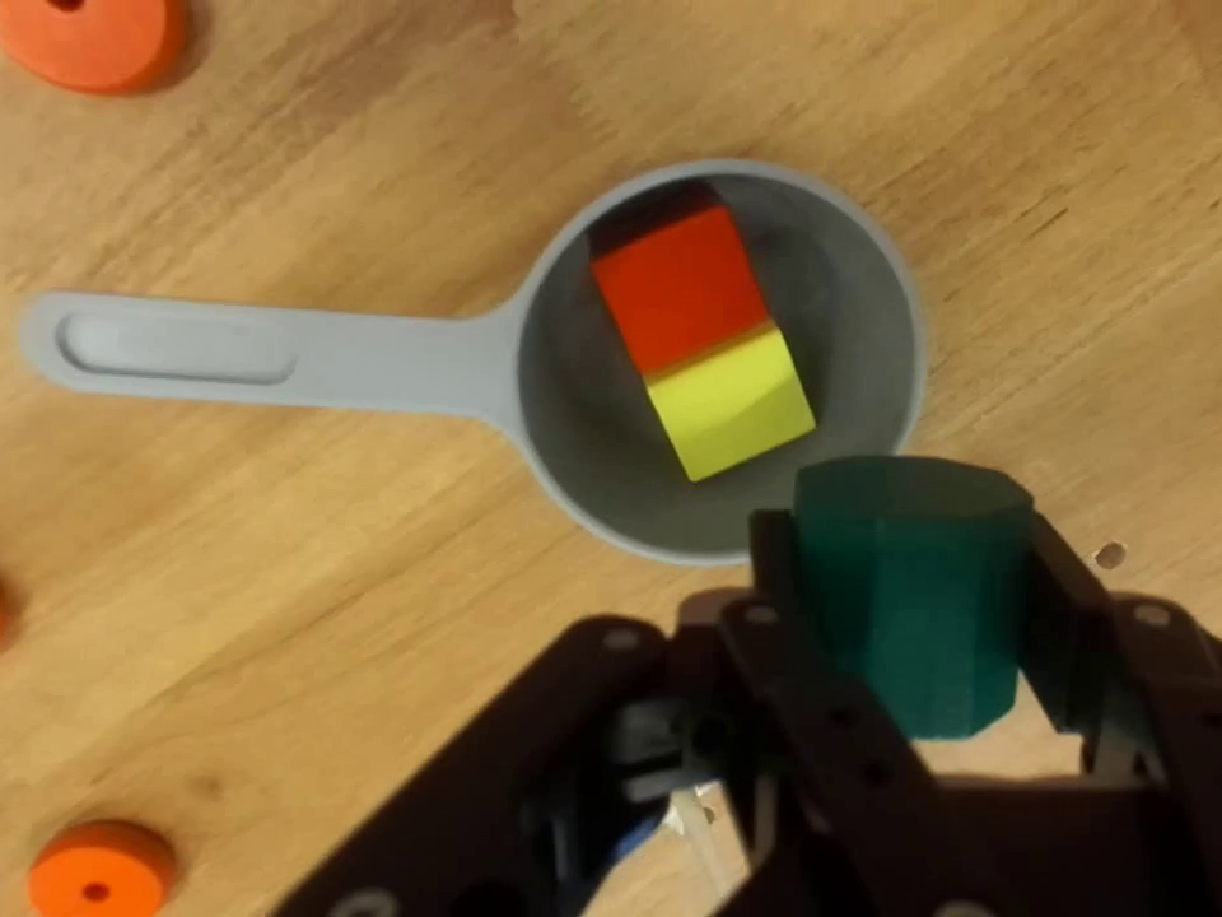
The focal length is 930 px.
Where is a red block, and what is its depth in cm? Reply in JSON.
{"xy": [675, 278], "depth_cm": 20.0}
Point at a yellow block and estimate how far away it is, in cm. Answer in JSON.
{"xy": [731, 403], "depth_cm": 21.9}
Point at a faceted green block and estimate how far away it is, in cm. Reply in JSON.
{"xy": [912, 524], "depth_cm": 14.3}
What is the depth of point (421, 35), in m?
0.206
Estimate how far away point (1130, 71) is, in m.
0.235
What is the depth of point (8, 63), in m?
0.195
